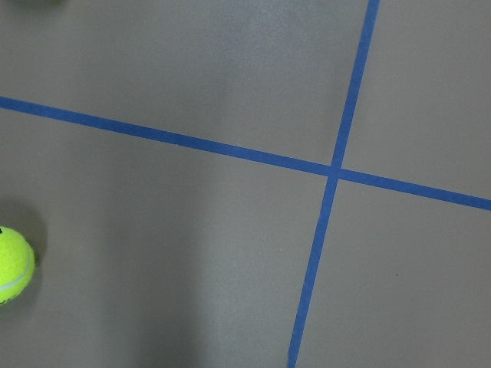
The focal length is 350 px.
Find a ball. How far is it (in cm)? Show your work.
Pixel: (16, 251)
Edges: (17, 232), (17, 295)
Apparent size = 295 − 232 = 63 px
True size ≈ 5.2 cm
Depth = focal length × true size / apparent size = 350 × 5.2 / 63 = 28.9 cm
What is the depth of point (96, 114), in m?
0.324
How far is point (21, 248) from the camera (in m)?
0.293
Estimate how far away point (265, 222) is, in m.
0.336
